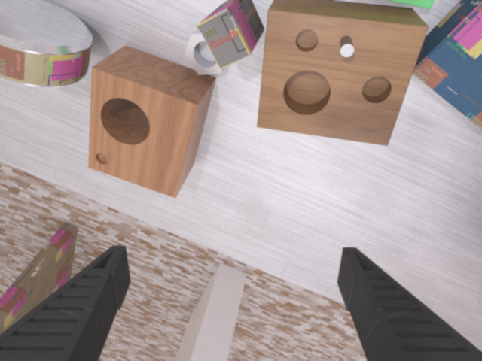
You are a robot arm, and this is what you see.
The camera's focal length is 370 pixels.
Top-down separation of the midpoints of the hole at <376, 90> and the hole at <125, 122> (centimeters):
18.9
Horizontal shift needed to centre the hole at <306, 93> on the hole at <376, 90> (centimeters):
4.6
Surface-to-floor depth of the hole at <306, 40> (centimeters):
0.8
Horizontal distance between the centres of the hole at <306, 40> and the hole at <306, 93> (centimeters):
3.5
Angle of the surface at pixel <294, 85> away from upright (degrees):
90
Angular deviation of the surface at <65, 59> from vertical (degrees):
27
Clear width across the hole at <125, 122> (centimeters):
4.1
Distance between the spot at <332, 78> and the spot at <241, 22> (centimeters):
7.0
